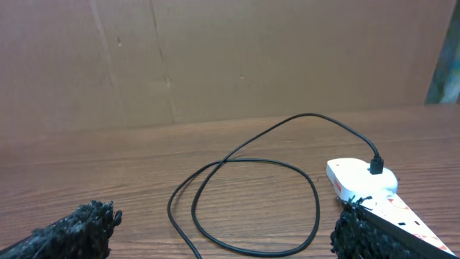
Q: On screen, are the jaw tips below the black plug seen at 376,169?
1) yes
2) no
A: 1
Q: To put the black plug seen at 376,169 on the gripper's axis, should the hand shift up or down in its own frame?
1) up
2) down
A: 2
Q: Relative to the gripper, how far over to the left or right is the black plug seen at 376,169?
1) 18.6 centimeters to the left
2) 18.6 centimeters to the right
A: 2
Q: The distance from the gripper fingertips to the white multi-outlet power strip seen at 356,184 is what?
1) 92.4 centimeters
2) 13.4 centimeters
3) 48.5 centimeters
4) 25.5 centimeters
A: 4
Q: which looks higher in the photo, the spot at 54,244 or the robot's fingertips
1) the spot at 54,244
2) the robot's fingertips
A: 2
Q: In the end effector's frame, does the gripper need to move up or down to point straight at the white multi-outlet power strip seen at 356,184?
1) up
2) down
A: 2
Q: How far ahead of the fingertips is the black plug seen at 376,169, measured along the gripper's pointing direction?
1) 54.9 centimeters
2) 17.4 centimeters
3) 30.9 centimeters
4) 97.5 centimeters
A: 2
